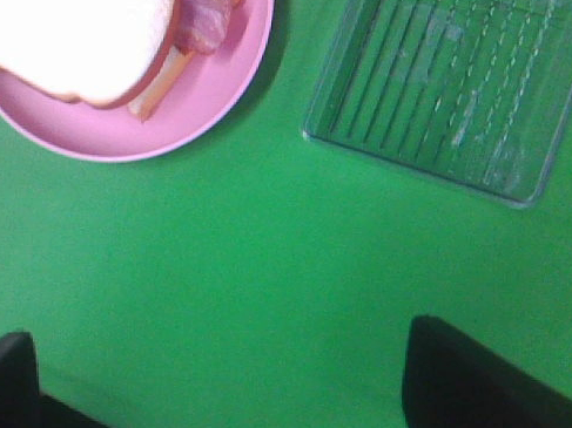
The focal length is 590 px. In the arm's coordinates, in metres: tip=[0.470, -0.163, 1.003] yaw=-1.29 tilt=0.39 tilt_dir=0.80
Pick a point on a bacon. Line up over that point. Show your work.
Bacon: at (204, 4)
Spot straight below the gripper: (281, 250)
Error right in the picture: about -0.049 m
Error up in the picture: about 0.155 m
Picture right, in the arm's axes = (cos(yaw), sin(yaw)) = (cos(-1.29), sin(-1.29)) = (0.277, -0.961)
Picture up, in the arm's axes = (-sin(yaw), cos(yaw)) = (0.961, 0.277)
Move = error right * picture right + error up * picture up = -0.049 * (0.277, -0.961) + 0.155 * (0.961, 0.277) = (0.135, 0.090) m
Goal = tip + move = (0.470, -0.163) + (0.135, 0.090) = (0.605, -0.073) m
Distance to move = sqrt(0.135^2 + 0.090^2) = 0.162 m
Lined up before moving (within 0.02 m)? 0.162 >= 0.02, so no
